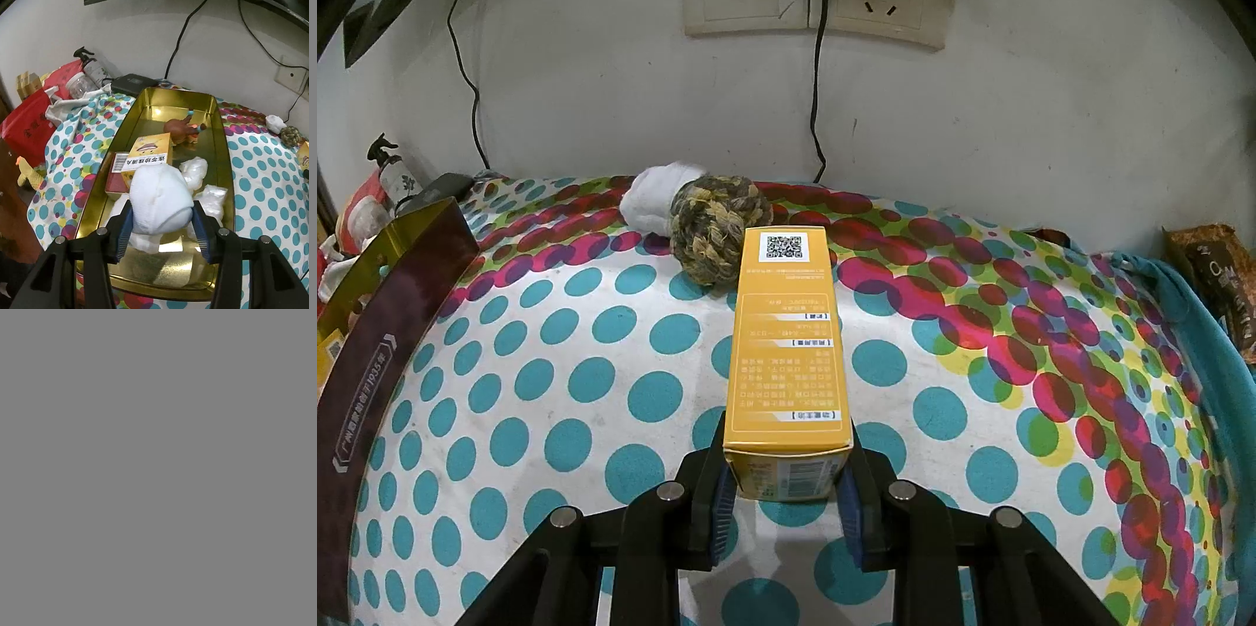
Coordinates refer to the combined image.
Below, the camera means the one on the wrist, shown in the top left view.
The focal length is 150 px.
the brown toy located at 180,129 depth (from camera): 222 mm
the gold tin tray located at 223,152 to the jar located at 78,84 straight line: 406 mm
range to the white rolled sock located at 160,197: 104 mm
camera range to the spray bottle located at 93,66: 382 mm
